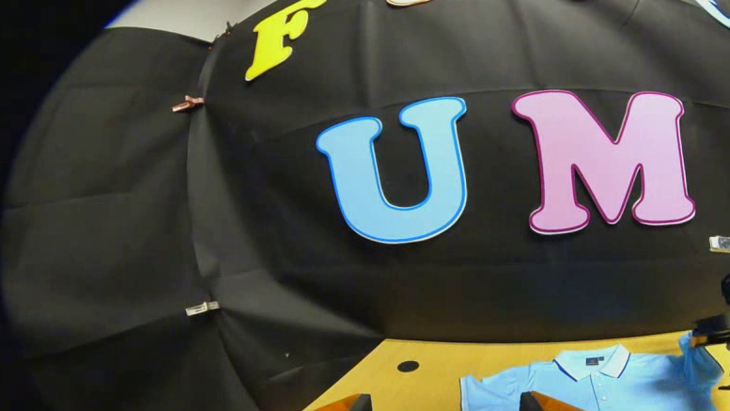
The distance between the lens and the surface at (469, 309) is 0.601 m.
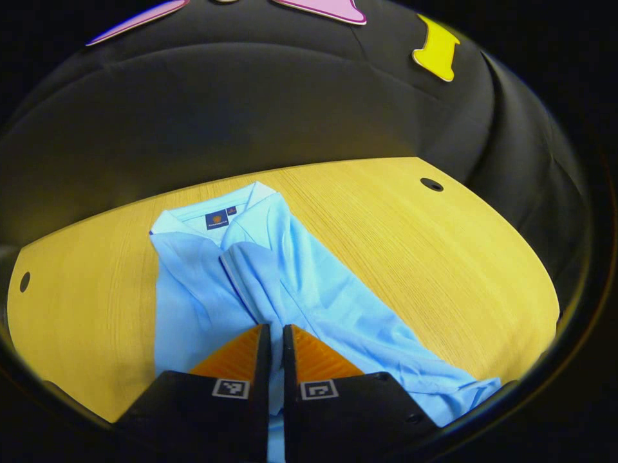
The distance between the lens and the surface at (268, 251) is 0.179 m.
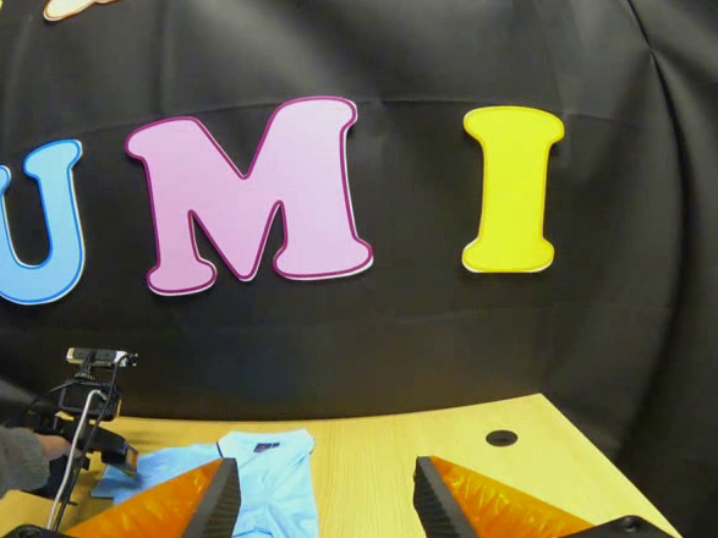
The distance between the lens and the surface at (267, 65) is 0.509 m.
